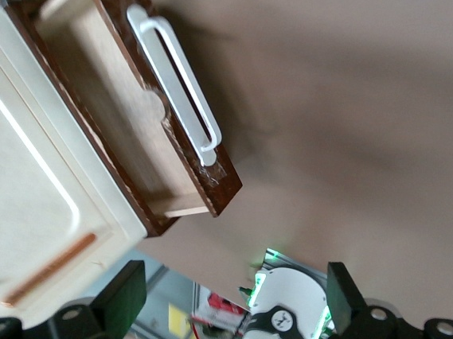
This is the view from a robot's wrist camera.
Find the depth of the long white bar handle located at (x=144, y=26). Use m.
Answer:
0.364 meters
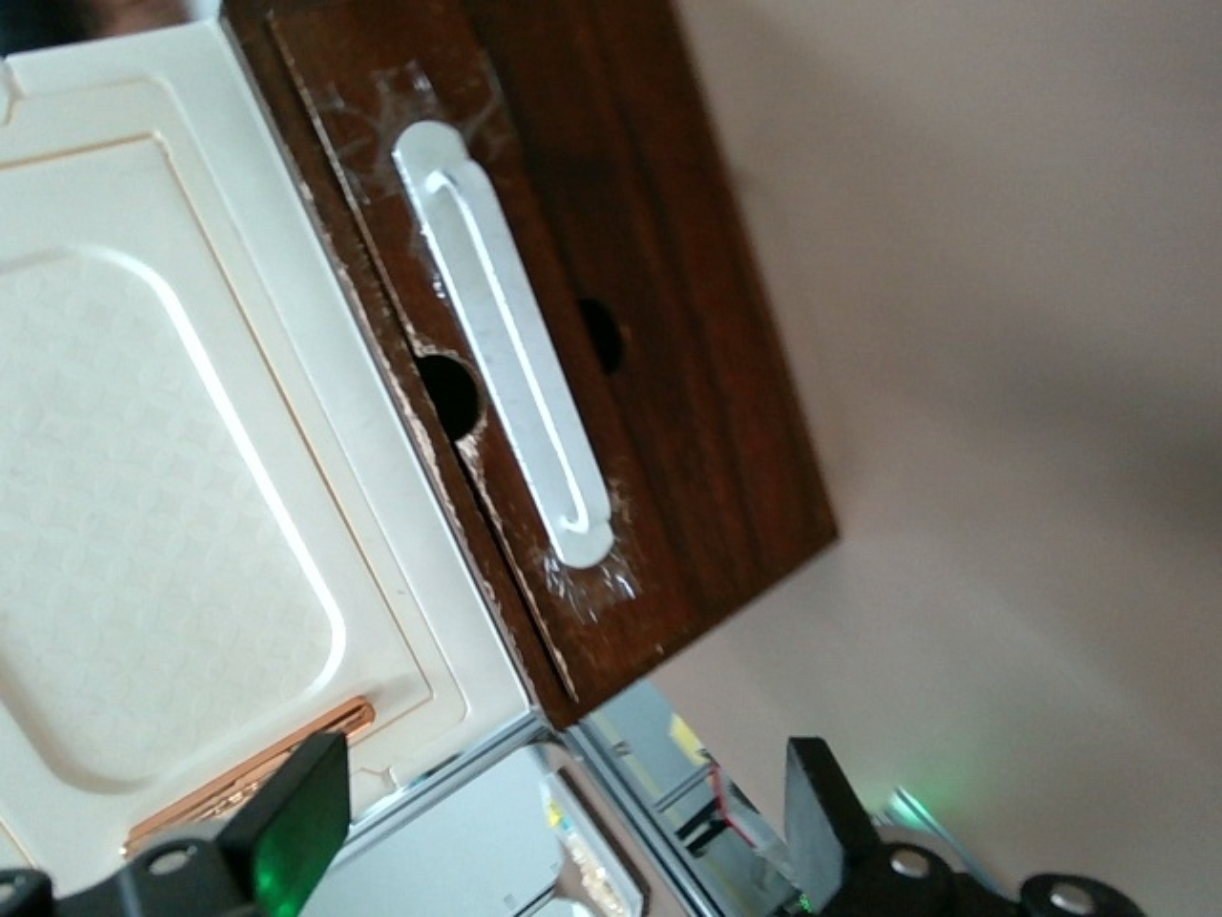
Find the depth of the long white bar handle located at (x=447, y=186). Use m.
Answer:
0.305 meters
